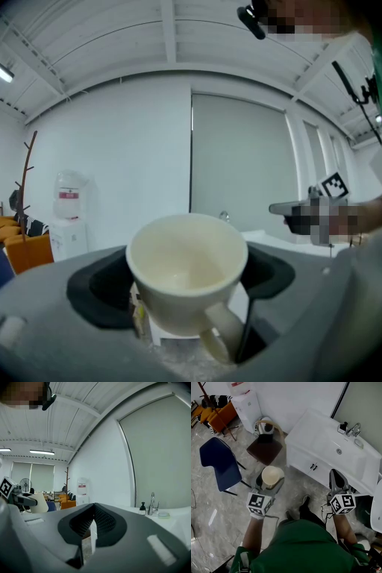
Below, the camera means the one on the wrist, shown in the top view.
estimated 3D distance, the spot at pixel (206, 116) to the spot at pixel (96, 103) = 1446 mm.
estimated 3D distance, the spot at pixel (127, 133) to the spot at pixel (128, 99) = 508 mm.
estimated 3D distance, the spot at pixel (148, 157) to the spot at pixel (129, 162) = 186 mm.
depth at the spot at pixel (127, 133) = 957 mm.
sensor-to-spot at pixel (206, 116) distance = 1212 mm.
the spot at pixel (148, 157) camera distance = 958 mm.
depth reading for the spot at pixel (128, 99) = 986 mm.
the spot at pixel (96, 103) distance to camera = 947 mm.
